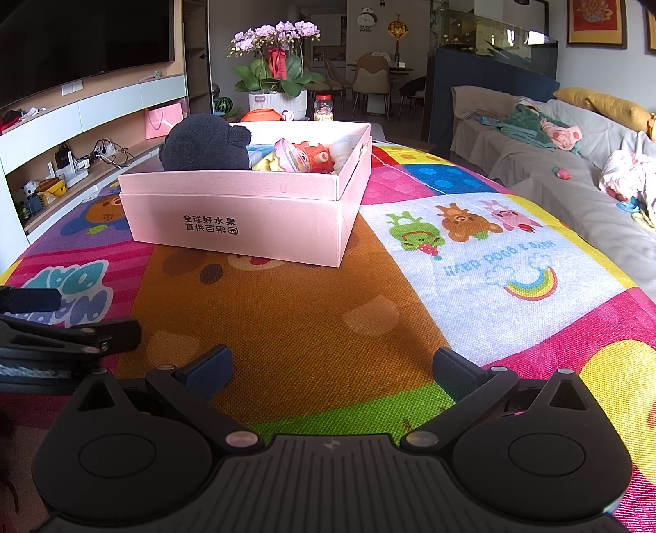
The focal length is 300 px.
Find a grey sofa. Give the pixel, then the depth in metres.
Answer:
[574, 164], 0.880 metres

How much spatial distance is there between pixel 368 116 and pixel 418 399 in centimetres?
422.0

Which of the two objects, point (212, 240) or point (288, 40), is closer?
point (212, 240)

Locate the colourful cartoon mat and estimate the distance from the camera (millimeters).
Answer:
(312,312), 181 millimeters

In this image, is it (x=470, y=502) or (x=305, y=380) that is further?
(x=305, y=380)

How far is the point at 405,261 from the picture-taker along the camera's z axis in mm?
223

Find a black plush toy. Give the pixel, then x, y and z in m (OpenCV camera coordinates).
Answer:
(205, 144), at (-0.097, -0.100, 0.204)

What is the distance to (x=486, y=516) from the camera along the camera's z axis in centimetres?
3.1

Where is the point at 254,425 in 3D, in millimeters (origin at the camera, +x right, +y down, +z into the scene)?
(-35, 68, 122)

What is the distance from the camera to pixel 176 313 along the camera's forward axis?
17.6cm

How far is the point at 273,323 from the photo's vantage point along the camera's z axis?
6.81 inches

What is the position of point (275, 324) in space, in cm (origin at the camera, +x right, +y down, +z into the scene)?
(-3.3, 2.9, 17.2)

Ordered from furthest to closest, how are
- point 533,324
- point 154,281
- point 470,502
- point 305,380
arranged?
point 154,281
point 533,324
point 305,380
point 470,502

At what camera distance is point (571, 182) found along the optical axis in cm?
71.7

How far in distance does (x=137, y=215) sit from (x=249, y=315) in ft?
0.49

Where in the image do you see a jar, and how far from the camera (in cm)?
(323, 109), 114.9 cm

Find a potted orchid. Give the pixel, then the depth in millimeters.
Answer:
(275, 70), 1031 millimeters

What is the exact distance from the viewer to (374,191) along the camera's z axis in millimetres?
323

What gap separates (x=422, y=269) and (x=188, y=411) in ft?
0.61

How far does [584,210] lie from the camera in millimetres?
563

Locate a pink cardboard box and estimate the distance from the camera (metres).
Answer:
[238,222], 0.206 metres

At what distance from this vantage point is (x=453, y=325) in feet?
0.56

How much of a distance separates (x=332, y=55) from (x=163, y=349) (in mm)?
5837
